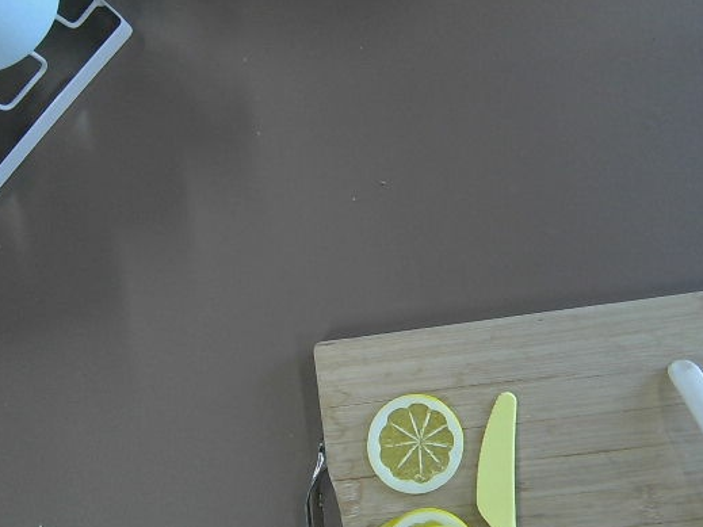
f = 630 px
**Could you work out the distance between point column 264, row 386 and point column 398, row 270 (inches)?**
About 4.5 inches.

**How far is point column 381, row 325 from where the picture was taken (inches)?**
About 15.9 inches.

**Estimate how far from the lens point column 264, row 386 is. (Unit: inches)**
About 16.0 inches.

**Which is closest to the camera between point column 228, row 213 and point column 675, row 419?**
Point column 675, row 419.

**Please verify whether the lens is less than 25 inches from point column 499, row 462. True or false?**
True.

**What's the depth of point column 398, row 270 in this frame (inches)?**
About 16.0 inches.

